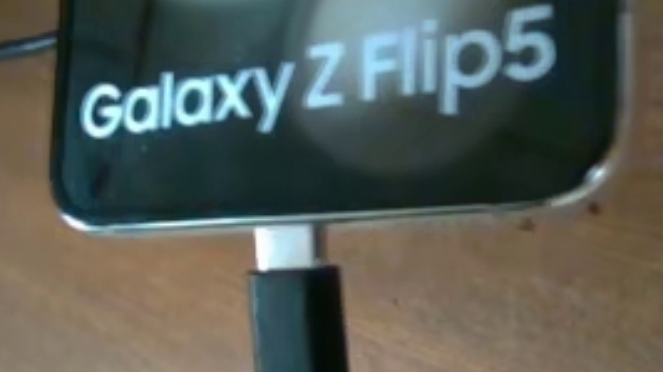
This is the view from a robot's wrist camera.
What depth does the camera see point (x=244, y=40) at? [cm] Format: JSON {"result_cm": 9.0}
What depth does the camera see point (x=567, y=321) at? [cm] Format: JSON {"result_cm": 20.5}
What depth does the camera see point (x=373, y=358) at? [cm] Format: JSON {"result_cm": 24.2}
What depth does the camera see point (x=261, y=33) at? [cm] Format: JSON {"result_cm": 8.9}
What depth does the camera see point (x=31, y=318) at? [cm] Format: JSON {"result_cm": 39.0}
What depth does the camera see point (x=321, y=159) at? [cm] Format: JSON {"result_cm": 8.2}
